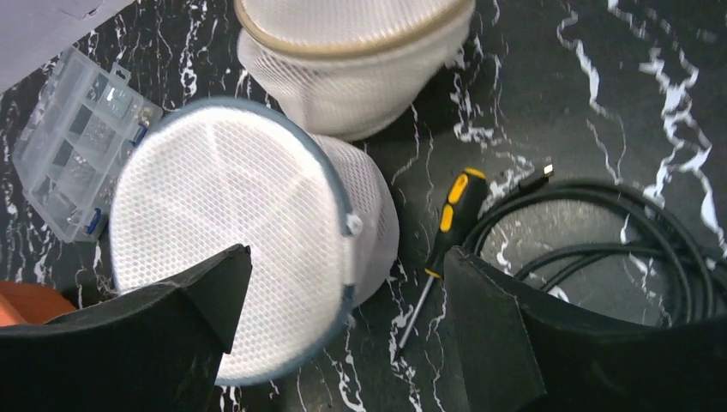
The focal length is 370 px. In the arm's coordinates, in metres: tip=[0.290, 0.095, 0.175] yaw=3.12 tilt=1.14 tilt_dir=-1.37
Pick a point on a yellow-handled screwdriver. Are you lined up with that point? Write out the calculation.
Yellow-handled screwdriver: at (468, 192)
Where the gripper would land if lowered straight down: (440, 271)
Gap right in the picture ~ 0.029 m
Gap up in the picture ~ 0.054 m
Picture right, in the arm's axes = (cos(yaw), sin(yaw)) = (cos(3.12), sin(3.12)) = (-1.000, 0.022)
Picture up, in the arm's axes = (-sin(yaw), cos(yaw)) = (-0.022, -1.000)
Move = gap right * picture right + gap up * picture up = 0.029 * (-1.000, 0.022) + 0.054 * (-0.022, -1.000) = (-0.030, -0.053) m
Target = tip + move = (0.290, 0.095) + (-0.030, -0.053) = (0.260, 0.042) m
Length of the move = sqrt((-0.030)**2 + (-0.053)**2) = 0.061 m
Lined up (within 0.02 m)? 0.061 >= 0.02, so no
